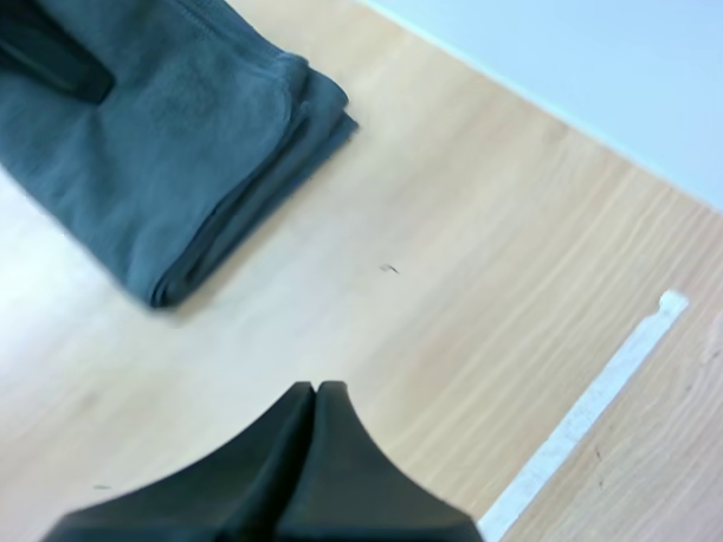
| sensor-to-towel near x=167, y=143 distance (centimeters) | 30.8 |
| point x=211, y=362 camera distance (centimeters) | 26.8 |
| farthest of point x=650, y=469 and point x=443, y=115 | point x=443, y=115 |
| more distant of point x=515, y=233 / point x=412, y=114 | point x=412, y=114 |
